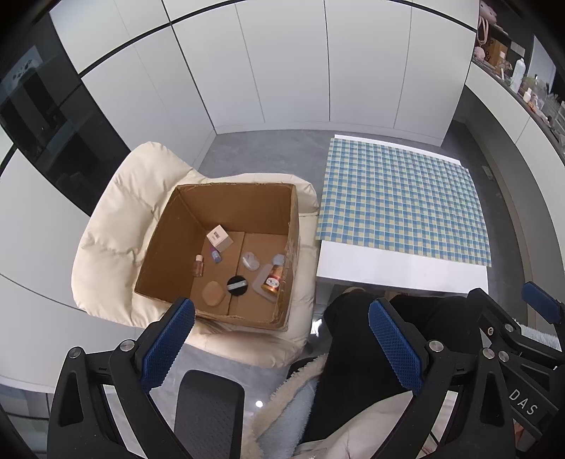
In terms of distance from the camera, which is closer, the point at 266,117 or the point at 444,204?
the point at 444,204

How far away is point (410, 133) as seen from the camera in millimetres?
1308

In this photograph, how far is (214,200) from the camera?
19.73 inches

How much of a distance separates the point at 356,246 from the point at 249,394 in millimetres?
780

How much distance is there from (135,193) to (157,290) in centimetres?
28.1

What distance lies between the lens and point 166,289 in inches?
18.57

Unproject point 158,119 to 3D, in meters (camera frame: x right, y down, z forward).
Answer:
(-0.772, -0.766, 1.051)

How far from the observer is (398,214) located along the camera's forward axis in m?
0.577

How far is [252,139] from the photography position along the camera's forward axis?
1480mm

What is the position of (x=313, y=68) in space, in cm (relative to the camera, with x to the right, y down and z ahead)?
(20.3, -110.2, 105.8)

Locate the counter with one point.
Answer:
(511, 108)

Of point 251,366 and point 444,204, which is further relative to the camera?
point 251,366

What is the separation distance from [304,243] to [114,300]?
0.529 metres

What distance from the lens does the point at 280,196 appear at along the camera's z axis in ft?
1.561

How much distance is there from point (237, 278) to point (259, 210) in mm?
185

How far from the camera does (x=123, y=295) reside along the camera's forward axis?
16.56 inches

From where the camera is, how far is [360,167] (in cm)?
66.5

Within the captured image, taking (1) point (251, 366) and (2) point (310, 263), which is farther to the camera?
(1) point (251, 366)
